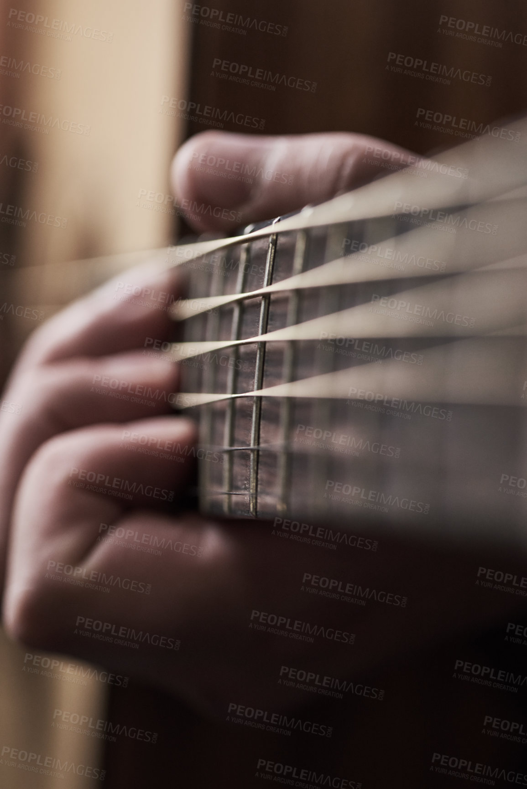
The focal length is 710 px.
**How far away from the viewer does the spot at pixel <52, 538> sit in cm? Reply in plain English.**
The spot at pixel <52, 538> lies at roughly 15.5 centimetres from the camera.

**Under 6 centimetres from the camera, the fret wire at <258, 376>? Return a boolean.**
False

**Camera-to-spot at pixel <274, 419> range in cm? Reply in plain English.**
Relative to the camera, the spot at pixel <274, 419> sits at a depth of 11.5 centimetres.

